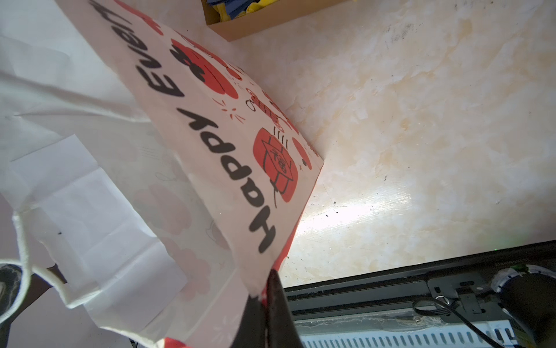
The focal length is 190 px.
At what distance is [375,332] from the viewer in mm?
332

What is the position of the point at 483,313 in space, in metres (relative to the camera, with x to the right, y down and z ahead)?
(0.287, 0.186, 0.262)

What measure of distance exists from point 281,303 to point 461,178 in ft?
1.026

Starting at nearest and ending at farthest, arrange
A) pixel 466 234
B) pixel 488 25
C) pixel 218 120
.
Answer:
pixel 218 120
pixel 488 25
pixel 466 234

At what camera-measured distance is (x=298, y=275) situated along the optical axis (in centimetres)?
36.9

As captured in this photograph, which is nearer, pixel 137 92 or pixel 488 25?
pixel 137 92

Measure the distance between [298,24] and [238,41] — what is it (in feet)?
0.329

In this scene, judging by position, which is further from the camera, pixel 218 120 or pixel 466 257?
pixel 466 257

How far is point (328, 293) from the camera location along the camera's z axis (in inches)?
13.99

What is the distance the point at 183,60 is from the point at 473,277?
40.6 cm

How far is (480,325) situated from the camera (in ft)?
0.876

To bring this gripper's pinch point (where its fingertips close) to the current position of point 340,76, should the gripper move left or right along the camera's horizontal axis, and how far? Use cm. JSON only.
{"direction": "right", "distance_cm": 10.3}

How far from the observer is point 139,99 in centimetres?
7.2

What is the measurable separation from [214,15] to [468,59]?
0.330 metres

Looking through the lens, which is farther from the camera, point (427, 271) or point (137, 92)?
point (427, 271)

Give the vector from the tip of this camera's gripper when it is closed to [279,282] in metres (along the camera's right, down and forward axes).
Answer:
(0.005, -0.006, -0.015)

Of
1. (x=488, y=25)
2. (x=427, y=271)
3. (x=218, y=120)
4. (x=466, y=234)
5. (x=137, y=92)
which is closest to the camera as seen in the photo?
(x=137, y=92)

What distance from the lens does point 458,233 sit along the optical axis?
10.58 inches

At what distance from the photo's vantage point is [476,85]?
0.769ft

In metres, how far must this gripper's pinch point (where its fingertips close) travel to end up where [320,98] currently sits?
0.261

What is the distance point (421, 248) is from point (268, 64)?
1.151ft

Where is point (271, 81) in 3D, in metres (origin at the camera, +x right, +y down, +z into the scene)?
(0.002, -0.128, 0.318)

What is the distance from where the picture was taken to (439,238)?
27.8cm

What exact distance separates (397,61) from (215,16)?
10.12 inches

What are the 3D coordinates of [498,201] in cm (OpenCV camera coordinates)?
(29.1, 4.4, 24.8)

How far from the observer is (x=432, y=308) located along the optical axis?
0.961ft

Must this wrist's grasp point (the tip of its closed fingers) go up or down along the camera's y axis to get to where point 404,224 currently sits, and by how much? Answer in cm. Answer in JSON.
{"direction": "down", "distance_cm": 3.2}
